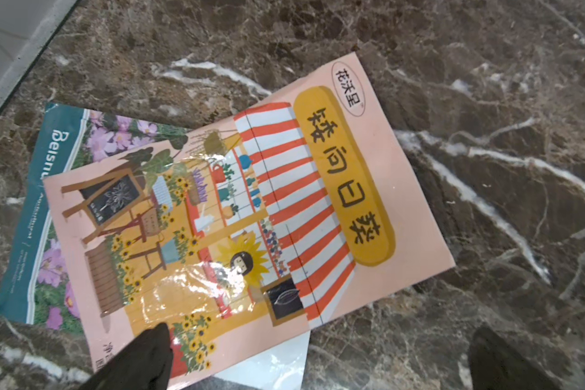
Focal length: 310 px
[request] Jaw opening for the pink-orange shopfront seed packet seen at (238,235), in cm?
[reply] 10.6 cm.
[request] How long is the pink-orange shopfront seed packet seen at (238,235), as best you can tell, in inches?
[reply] 7.0 in.
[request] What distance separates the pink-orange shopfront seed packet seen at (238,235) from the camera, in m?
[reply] 0.150 m.
